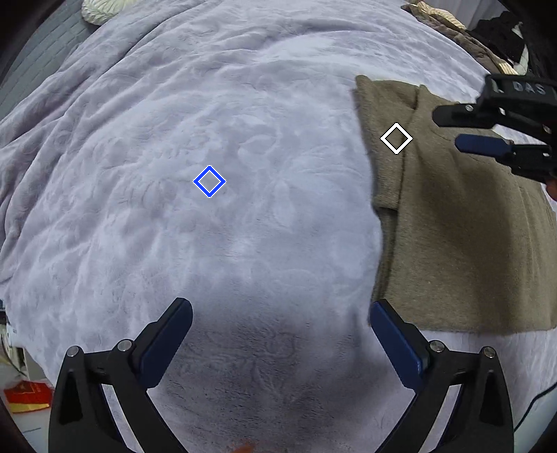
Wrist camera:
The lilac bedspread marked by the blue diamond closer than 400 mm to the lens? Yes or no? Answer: yes
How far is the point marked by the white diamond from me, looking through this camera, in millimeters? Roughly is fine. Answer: approx. 179 mm
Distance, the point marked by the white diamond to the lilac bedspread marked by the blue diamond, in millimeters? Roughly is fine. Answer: approx. 190 mm
